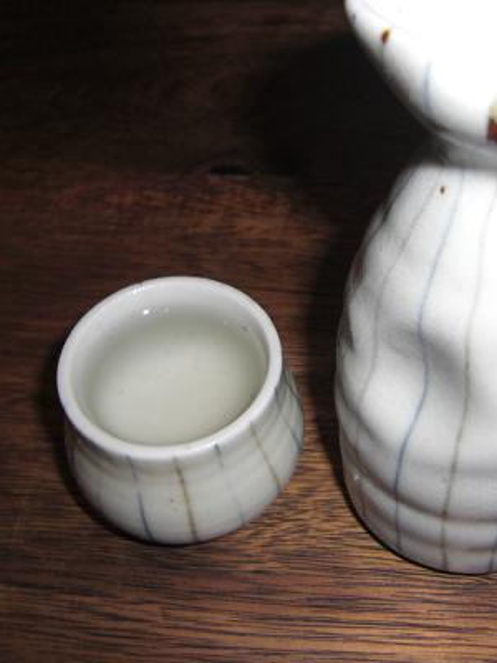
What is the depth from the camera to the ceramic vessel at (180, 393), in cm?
21.2
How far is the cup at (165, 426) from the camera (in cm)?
21.2
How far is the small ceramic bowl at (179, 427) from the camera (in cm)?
21.2
